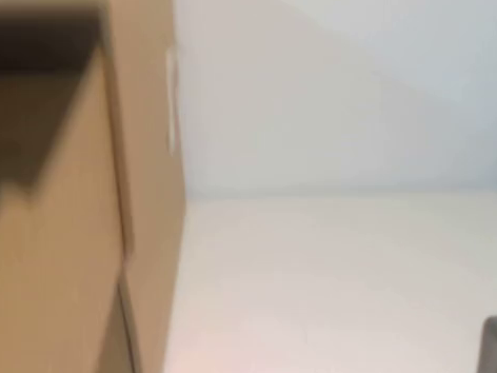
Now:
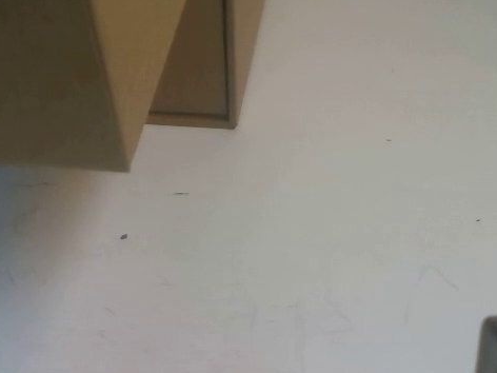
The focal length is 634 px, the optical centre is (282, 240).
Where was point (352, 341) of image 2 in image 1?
out of view
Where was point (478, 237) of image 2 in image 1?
out of view
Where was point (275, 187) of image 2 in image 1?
out of view
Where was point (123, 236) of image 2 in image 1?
out of view
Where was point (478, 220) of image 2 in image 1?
out of view
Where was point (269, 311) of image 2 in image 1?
out of view
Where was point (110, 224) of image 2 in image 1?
out of view
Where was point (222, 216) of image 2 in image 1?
out of view
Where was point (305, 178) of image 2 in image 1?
out of view
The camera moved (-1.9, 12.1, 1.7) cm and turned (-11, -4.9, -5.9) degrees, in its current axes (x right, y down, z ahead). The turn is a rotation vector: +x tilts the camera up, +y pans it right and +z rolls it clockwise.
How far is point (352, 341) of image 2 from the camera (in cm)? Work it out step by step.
Match in image 1: out of view, so can't triangulate
Depth ≈ 27.9 cm
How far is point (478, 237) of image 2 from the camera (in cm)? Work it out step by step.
Match in image 1: out of view, so can't triangulate
Depth ≈ 33.2 cm
